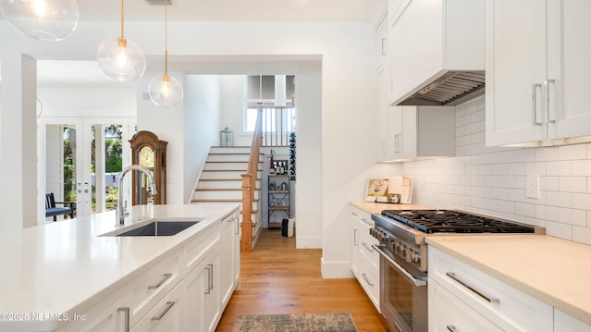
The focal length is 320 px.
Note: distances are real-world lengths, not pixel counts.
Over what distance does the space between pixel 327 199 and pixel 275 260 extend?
132 cm

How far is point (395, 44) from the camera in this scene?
2517mm

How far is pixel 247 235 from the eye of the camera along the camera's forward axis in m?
4.96

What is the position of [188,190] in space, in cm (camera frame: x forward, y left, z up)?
(594, 198, -46)

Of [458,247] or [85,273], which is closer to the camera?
[85,273]

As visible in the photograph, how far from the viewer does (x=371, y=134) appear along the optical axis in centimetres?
383

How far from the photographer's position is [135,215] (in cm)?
251

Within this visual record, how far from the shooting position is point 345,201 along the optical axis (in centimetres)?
380

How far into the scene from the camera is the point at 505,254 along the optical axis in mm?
1317

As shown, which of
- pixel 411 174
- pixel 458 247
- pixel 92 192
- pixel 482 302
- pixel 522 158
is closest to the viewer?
pixel 482 302

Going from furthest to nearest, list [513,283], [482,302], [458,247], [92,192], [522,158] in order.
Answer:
[92,192] → [522,158] → [458,247] → [482,302] → [513,283]

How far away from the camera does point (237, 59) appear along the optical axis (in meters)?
3.98

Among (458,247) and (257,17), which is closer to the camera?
(458,247)

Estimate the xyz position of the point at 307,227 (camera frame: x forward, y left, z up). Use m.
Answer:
(5.27, -0.20, -1.01)

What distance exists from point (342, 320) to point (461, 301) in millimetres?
1537

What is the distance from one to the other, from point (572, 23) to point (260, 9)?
2.98m

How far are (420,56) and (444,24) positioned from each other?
0.29m

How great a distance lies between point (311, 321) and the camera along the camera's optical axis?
269 cm

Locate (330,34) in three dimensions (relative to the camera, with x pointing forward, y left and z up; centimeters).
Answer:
(384, -42, 157)

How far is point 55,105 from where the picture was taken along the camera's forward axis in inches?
268

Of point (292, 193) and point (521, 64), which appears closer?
point (521, 64)

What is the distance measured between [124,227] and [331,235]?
2.35 meters

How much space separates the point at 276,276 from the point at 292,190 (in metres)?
3.39
